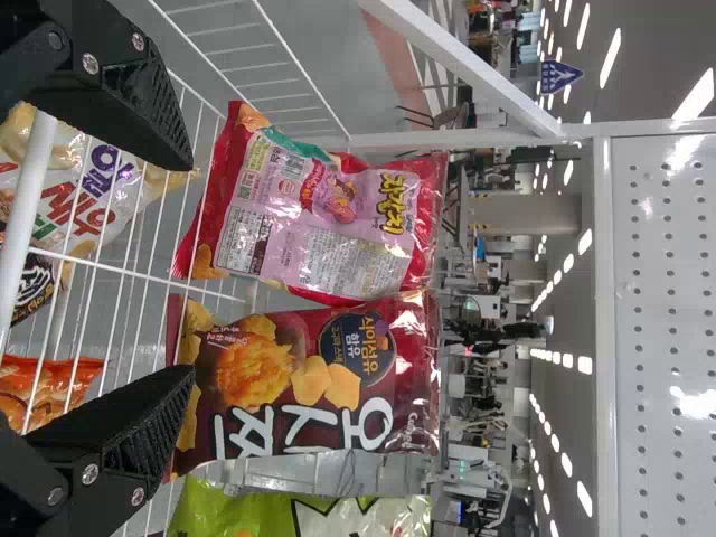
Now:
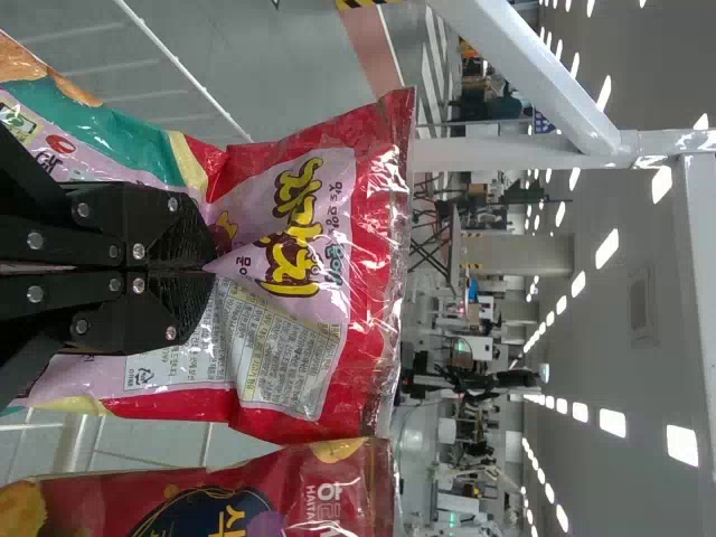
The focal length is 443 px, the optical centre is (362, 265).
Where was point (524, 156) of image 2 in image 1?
[509, 140]
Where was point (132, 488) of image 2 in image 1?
[313, 313]
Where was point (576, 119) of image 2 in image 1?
[534, 122]
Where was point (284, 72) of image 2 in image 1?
[299, 43]
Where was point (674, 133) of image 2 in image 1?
[589, 126]
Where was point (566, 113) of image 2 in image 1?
[528, 119]
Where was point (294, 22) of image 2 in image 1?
out of view
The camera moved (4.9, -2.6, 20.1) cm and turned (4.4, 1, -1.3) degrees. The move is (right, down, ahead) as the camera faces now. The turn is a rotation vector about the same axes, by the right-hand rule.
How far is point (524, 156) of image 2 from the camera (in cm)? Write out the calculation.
In image 1: (509, 140)
Lens distortion: small
Without the rotation = (509, 140) rotated by (-4.4, -1, 1.3) degrees = (500, 180)
Disparity in x = 500 - 524 = -24 px
Pixels from centre = 500 - 362 = 138 px
Depth = (focal length * move right - pixels from centre * move ahead) / disparity = (443 * 4.9 - 138 * 20.1) / (-24) = (2170.7 - 2773.8) / (-24) = -603.1 / (-24) = 25.1 cm
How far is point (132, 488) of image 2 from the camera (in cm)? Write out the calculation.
In image 1: (313, 313)
Lens distortion: small
Without the rotation = (313, 313) rotated by (-4.4, -1, 1.3) degrees = (303, 347)
Disparity in x = 303 - 132 = 171 px
Pixels from centre = 303 - 362 = -59 px
Depth = (focal length * move right - pixels from centre * move ahead) / disparity = (443 * 4.9 - (-59) * 20.1) / 171 = (2170.7 - (-1185.9)) / 171 = 3356.6 / 171 = 19.6 cm
